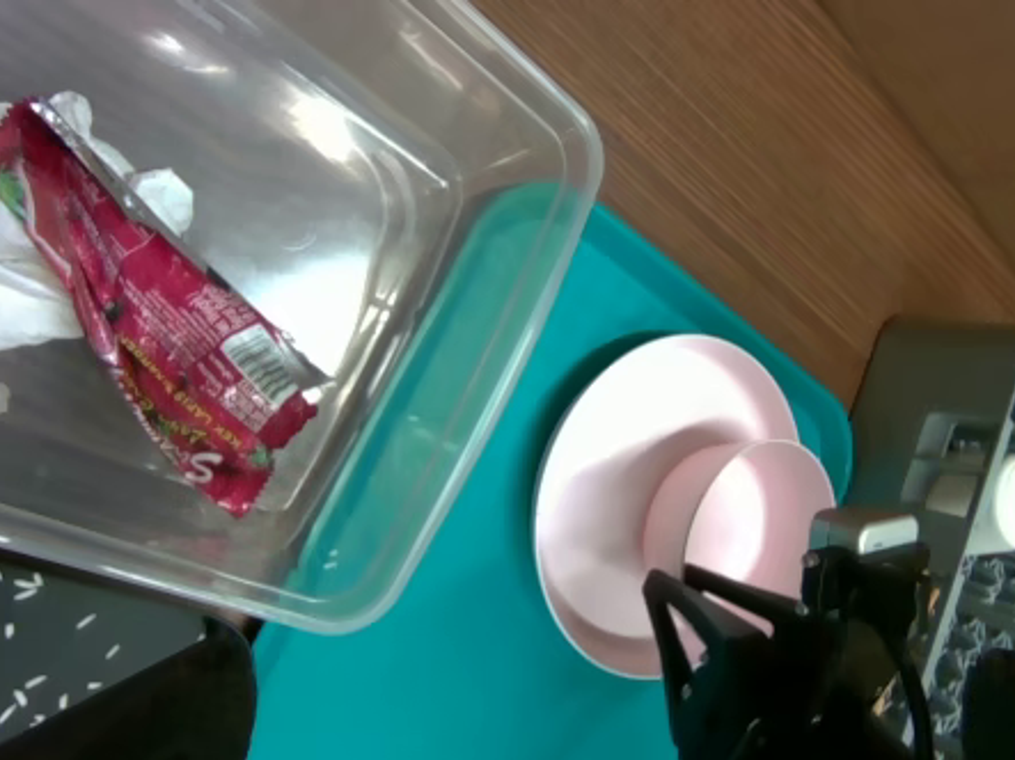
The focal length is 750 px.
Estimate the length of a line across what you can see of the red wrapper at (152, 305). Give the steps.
Real size ≈ 12.9 cm
Edges: (4, 120), (272, 455)
Size in pixels = √((272 - 4)² + (455 - 120)²) = 429 px
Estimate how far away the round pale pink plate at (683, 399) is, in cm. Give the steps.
Real size ≈ 17.6 cm
Edges: (561, 630), (728, 343)
Size in pixels = √((728 - 561)² + (630 - 343)²) = 332 px
Depth = focal length × real size / size in pixels = 750 × 17.6 / 332 = 39.8 cm
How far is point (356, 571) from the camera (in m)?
0.245
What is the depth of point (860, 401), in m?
0.514
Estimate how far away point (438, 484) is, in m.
0.235
